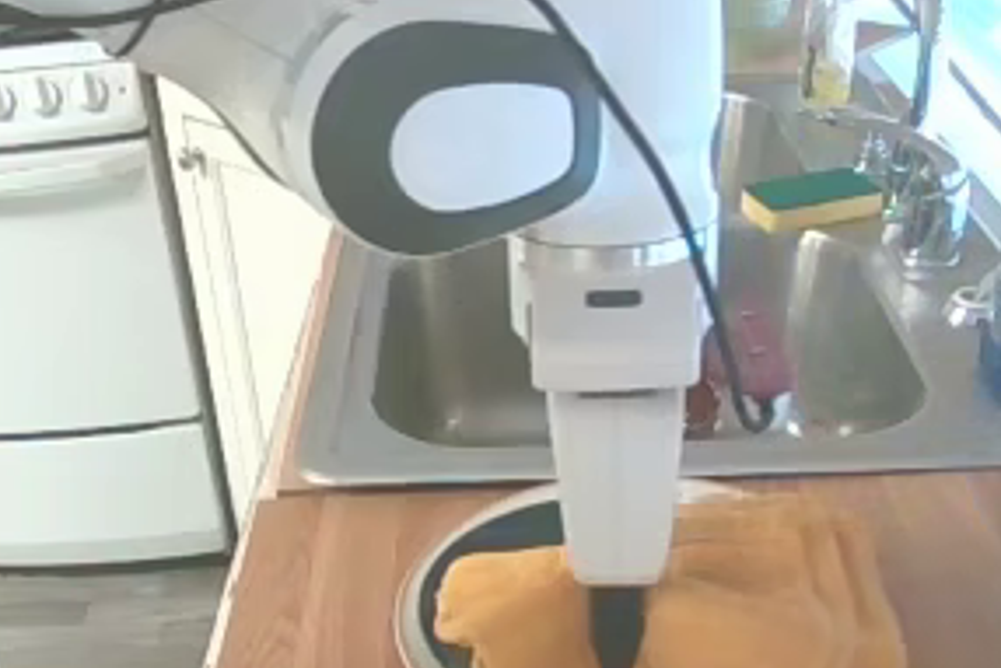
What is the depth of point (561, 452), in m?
0.52
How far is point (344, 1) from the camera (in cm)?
53.5
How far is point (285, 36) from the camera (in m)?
0.55
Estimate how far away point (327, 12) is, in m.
0.53
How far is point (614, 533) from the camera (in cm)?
52.9
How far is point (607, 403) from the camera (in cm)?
52.4
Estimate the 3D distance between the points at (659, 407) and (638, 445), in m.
0.02
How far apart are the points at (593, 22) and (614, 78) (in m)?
0.02
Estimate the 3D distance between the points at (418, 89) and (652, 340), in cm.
12.8
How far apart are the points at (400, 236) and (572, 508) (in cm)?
12.4
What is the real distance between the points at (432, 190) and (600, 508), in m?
0.14
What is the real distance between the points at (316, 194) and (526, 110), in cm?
8.2
